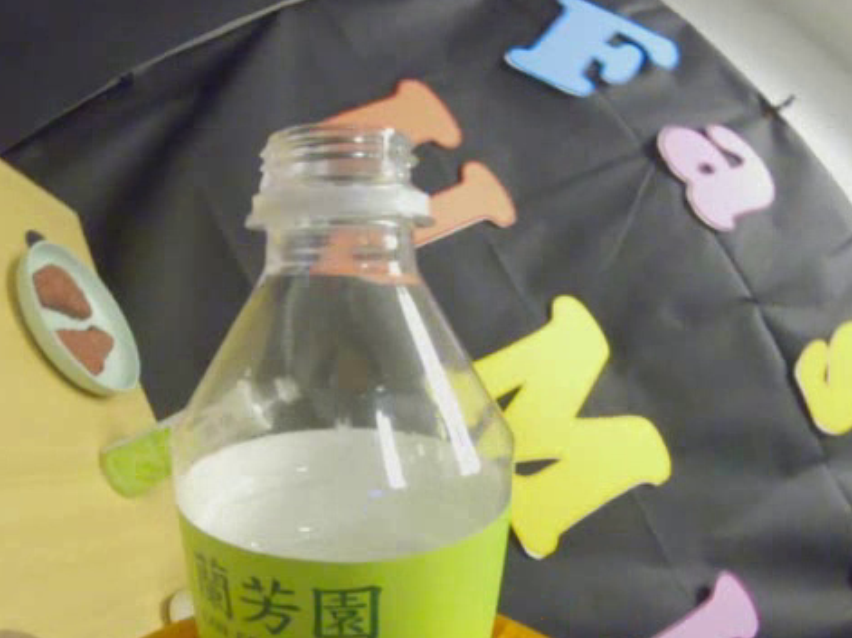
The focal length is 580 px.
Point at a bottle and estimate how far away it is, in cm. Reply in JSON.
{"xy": [342, 449], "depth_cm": 8.8}
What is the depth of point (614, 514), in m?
0.756
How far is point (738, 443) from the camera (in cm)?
77.0
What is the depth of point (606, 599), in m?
0.724
